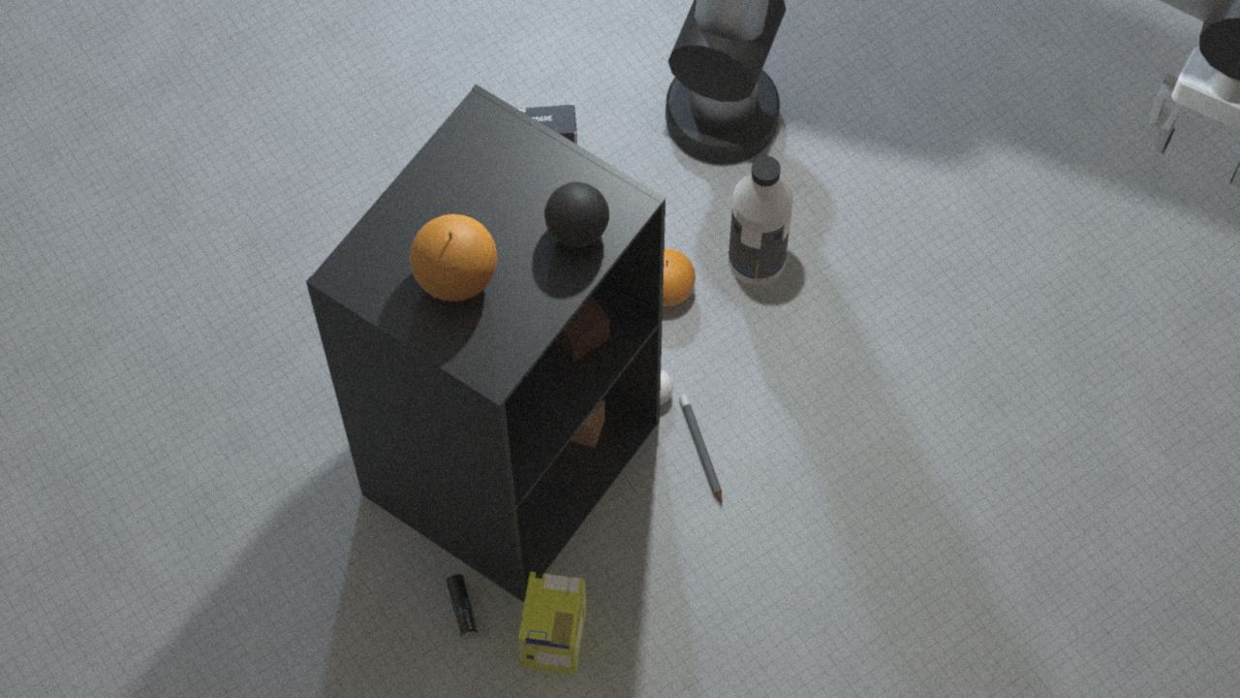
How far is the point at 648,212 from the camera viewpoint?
2.054 metres

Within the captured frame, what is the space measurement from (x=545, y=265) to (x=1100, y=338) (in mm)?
774

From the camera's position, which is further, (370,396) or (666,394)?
(666,394)

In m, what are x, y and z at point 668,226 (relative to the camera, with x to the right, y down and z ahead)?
(0.055, -0.137, 2.593)

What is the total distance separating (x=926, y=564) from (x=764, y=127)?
53.7 centimetres

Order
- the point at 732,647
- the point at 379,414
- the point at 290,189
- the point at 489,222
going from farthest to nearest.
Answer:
the point at 290,189 → the point at 732,647 → the point at 379,414 → the point at 489,222

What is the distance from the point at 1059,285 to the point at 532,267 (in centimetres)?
77.1

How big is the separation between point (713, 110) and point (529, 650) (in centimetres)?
65.6

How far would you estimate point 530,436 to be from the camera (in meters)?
2.214

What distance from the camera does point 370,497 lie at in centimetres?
243.7

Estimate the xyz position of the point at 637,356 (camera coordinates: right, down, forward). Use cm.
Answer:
(1.8, 0.7, 236.2)

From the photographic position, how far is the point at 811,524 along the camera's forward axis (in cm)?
243.1

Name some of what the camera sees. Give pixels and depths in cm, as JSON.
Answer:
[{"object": "bottle", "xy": [760, 224], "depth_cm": 243.8}, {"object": "pen", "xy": [700, 446], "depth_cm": 246.2}]

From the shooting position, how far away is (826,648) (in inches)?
93.31

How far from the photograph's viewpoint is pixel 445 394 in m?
2.031

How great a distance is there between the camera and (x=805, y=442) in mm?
2474

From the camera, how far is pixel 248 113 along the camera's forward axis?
2662mm

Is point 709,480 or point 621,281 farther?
point 709,480
